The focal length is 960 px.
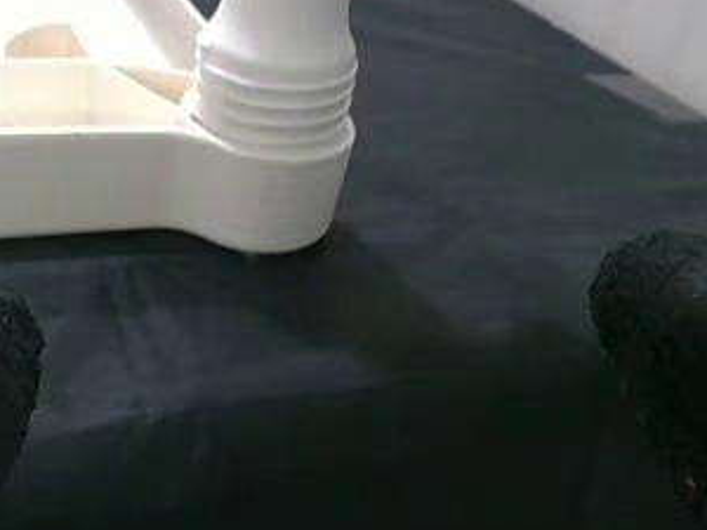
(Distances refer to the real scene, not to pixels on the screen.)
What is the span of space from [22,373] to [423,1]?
571mm

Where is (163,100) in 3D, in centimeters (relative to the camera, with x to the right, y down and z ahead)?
(-6.1, -5.3, 30.5)

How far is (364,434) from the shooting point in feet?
0.960

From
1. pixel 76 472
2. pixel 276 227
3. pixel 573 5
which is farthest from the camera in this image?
pixel 573 5

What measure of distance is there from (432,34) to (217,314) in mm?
334

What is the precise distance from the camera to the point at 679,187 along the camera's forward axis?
0.451 meters

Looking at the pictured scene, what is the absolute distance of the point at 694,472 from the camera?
0.292 ft

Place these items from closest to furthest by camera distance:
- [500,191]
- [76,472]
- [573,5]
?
[76,472] → [500,191] → [573,5]

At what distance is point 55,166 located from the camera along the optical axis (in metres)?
0.287

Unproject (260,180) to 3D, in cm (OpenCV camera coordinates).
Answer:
(-3.0, -2.7, 29.9)

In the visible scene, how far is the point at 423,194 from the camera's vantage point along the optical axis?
1.260 feet

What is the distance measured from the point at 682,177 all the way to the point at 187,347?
11.01 inches

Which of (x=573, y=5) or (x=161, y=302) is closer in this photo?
(x=161, y=302)

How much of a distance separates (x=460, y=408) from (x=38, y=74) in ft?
0.555

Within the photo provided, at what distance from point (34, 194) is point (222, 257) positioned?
63mm

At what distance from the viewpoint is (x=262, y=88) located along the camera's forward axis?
28.5 centimetres

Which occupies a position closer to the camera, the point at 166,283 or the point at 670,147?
the point at 166,283

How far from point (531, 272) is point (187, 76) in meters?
0.138

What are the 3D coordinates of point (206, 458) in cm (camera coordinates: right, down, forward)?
(-4.0, 5.2, 26.1)

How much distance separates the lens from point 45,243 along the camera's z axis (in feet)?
1.001

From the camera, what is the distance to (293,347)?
0.943 feet

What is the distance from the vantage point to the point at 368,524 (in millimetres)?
300

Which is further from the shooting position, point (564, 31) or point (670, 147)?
point (564, 31)
